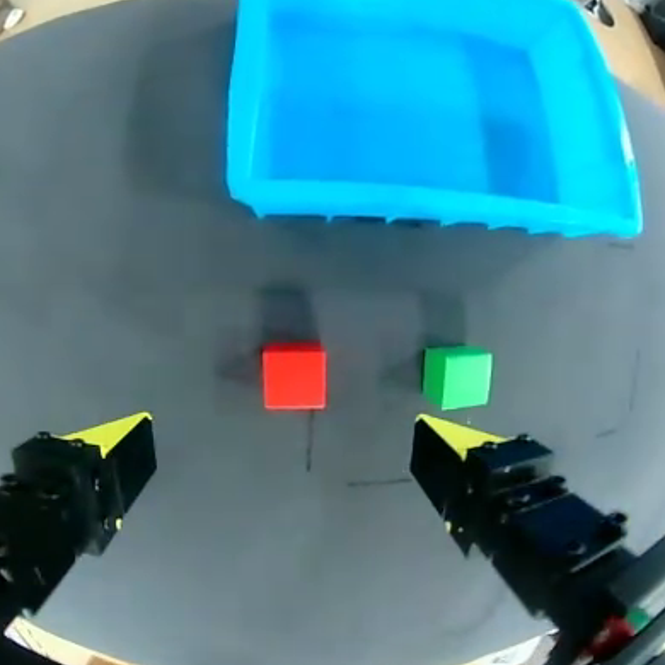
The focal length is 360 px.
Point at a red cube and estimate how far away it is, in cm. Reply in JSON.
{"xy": [295, 374], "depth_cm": 17.1}
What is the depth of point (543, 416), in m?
0.20
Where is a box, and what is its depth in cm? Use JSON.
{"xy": [420, 198], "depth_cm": 12.6}
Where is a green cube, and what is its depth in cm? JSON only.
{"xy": [457, 377], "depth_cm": 16.8}
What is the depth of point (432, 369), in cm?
18.5
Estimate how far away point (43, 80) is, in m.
0.20
